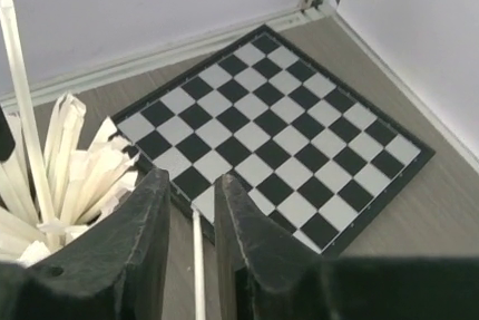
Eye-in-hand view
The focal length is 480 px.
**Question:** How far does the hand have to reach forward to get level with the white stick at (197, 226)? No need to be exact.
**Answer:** roughly 19 cm

